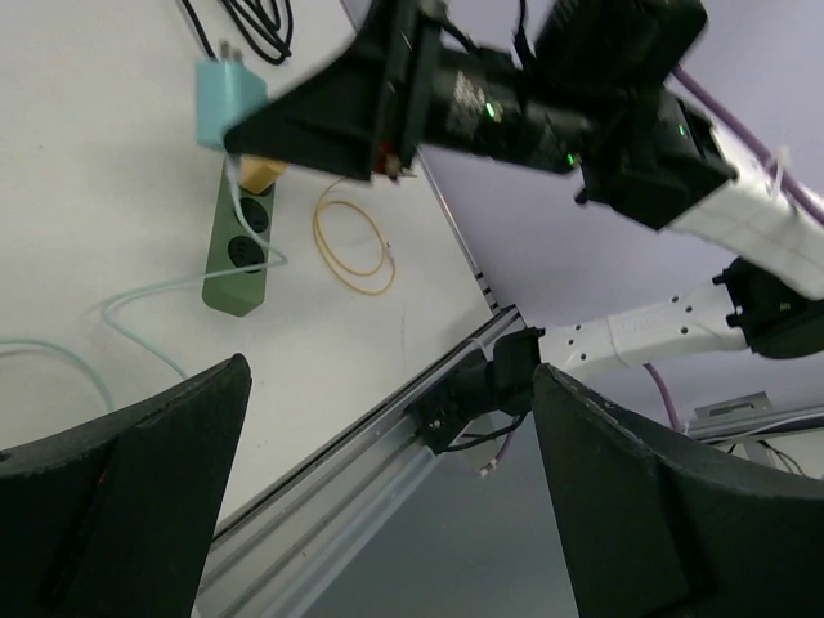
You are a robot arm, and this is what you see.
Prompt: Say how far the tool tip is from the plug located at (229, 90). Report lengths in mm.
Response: 193

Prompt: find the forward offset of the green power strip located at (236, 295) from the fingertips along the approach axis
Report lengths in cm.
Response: 20.6

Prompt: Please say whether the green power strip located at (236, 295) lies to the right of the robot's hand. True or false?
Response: False.

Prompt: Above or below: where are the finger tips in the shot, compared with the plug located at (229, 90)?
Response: Below.

